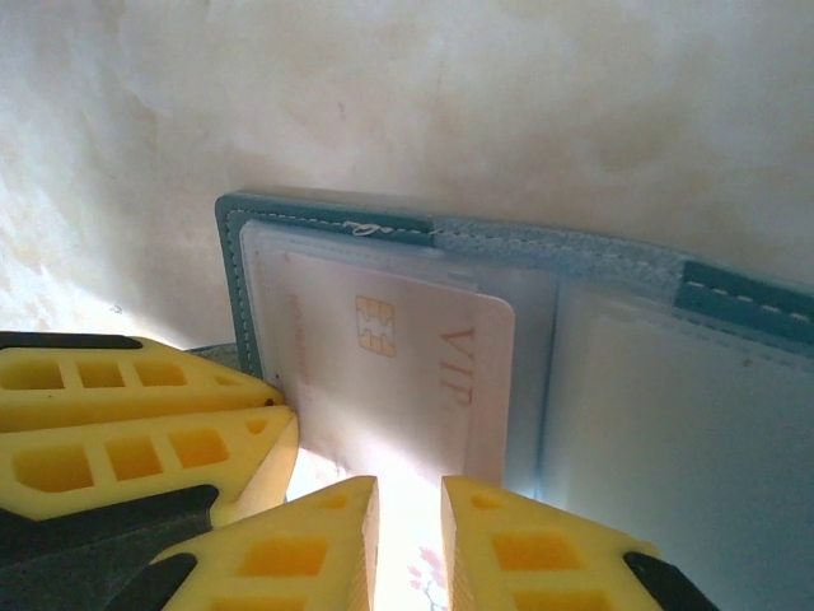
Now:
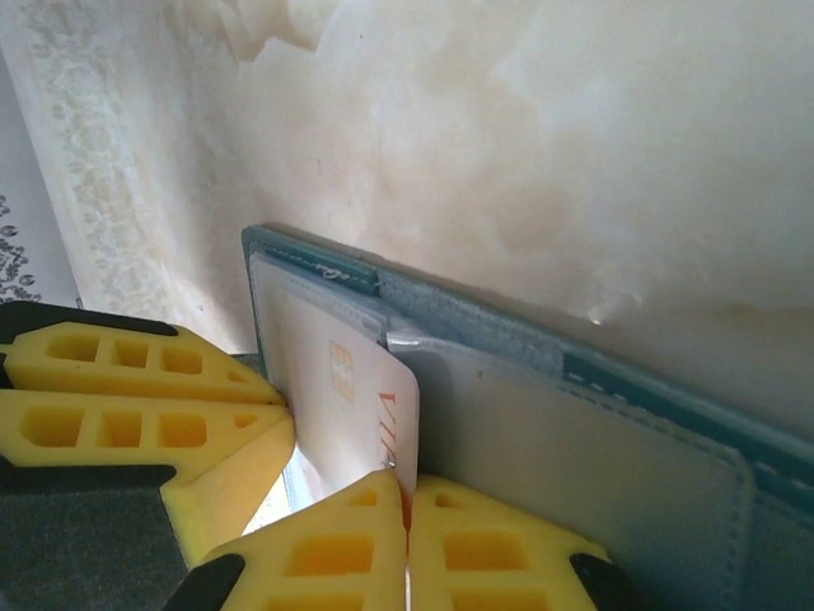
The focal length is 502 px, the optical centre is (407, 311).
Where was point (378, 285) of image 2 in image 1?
[433, 234]
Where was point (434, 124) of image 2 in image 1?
[520, 49]
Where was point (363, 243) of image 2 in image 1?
[407, 191]
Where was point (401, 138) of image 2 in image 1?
[471, 68]
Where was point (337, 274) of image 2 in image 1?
[375, 229]
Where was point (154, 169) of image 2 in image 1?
[33, 147]
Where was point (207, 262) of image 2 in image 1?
[133, 252]
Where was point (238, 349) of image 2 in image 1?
[182, 348]
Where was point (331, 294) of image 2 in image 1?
[377, 247]
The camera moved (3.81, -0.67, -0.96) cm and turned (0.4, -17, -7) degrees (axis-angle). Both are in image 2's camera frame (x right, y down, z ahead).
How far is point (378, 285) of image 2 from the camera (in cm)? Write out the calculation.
Match in image 1: (433, 234)
Lens distortion: small
With the camera's turn undone = (433, 234) rotated by (-0.4, 17, 7) degrees = (599, 246)
Disparity in x = 599 - 378 = 221 px
Pixels from centre = 599 - 407 = 192 px
Depth = (focal length * move right - pixels from centre * move ahead) / disparity = (502 * 3.81 - 192 * (-0.96)) / 221 = (1912.62 - (-184.32)) / 221 = 2096.94 / 221 = 9.5 cm
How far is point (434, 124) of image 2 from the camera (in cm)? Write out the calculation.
Match in image 1: (520, 49)
Lens distortion: small
With the camera's turn undone = (520, 49) rotated by (-0.4, 17, 7) degrees = (729, 46)
Disparity in x = 729 - 434 = 295 px
Pixels from centre = 729 - 407 = 322 px
Depth = (focal length * move right - pixels from centre * move ahead) / disparity = (502 * 3.81 - 322 * (-0.96)) / 295 = (1912.62 - (-309.12)) / 295 = 2221.74 / 295 = 7.5 cm
